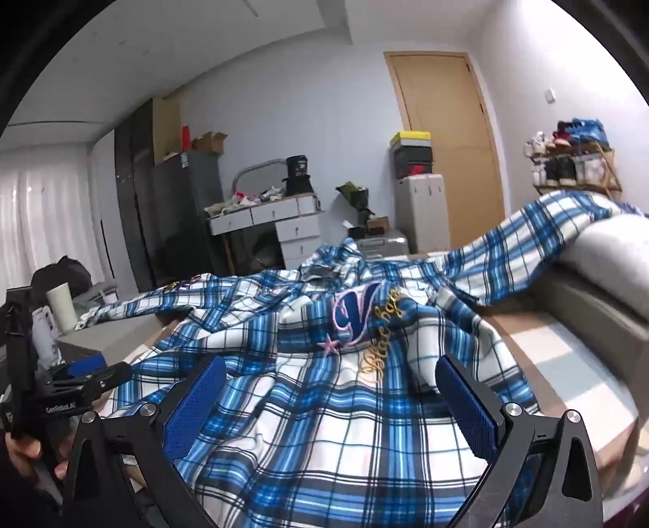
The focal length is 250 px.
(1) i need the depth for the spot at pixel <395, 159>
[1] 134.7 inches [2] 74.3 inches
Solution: [2]
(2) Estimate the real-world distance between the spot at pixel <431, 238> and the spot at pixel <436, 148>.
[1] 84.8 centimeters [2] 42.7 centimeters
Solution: [1]
